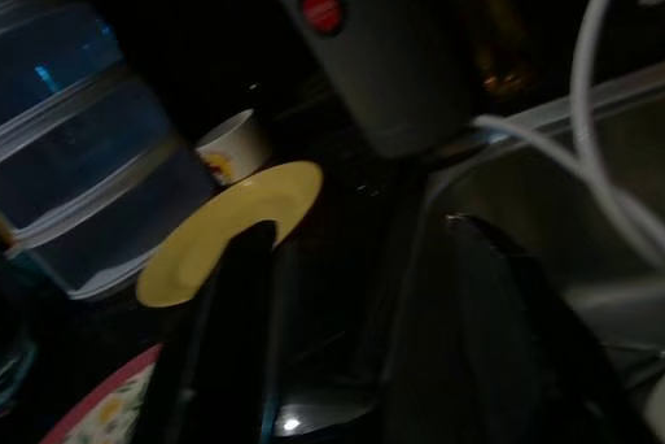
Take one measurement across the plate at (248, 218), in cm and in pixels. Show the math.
True size ≈ 21.7 cm
Endpoints: (136, 289), (321, 173)
Apparent size = √((321 − 136)² + (289 − 173)²) = 218 px
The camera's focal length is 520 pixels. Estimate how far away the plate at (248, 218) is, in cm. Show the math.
Distance from the camera = focal length × true size / apparent size = 520 × 21.7 / 218 = 51.8 cm
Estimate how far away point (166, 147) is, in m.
0.620
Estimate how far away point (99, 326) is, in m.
0.543
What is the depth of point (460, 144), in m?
0.483
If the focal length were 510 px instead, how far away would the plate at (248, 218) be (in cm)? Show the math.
Distance from the camera = focal length × true size / apparent size = 510 × 21.7 / 218 = 50.8 cm
